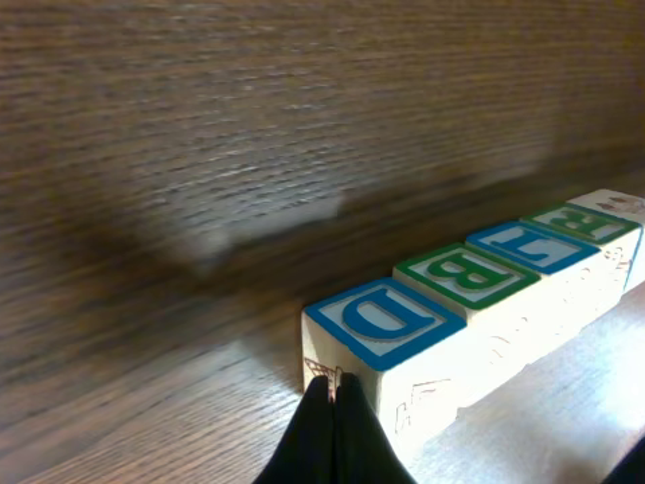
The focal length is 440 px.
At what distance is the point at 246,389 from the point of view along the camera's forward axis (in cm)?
10.9

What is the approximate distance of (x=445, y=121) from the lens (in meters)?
0.117

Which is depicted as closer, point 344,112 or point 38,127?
point 38,127

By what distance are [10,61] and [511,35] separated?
4.63 inches

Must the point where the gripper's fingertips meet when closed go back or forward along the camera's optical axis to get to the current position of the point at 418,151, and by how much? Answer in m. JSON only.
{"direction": "forward", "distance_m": 0.020}

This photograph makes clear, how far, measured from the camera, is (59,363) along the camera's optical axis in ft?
0.268

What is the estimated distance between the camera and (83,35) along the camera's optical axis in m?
0.067

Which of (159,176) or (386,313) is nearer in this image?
(159,176)

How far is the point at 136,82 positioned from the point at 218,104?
1.4 centimetres

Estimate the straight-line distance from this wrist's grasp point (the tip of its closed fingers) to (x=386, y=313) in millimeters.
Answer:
24

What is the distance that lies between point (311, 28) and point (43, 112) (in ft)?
0.165

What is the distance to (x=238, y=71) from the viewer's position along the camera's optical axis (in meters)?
0.082

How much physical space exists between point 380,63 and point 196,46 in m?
0.042

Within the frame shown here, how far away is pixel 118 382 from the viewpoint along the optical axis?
0.089 m

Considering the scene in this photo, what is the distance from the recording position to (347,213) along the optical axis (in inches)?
4.26

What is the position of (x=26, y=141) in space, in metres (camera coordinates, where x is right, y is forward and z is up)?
(-0.045, 0.068, 0.015)

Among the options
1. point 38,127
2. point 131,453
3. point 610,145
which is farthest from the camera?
point 610,145

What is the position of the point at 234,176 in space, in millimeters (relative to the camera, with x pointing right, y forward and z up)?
(-18, 89, 13)

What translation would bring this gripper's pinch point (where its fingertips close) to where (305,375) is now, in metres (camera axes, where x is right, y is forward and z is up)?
(-0.007, 0.024, -0.002)

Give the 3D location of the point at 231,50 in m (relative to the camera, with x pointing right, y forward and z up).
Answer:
(-0.016, 0.080, 0.035)

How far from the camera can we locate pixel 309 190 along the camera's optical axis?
0.327 ft

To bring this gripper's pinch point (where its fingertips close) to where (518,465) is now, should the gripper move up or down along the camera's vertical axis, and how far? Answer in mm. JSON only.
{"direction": "down", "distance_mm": 93}

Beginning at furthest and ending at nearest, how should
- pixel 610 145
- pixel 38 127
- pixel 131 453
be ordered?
pixel 610 145 > pixel 131 453 > pixel 38 127

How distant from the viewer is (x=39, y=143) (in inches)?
2.71

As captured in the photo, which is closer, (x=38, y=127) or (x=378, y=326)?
(x=38, y=127)

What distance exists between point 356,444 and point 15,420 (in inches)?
2.48

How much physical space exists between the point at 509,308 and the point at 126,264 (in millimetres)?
90
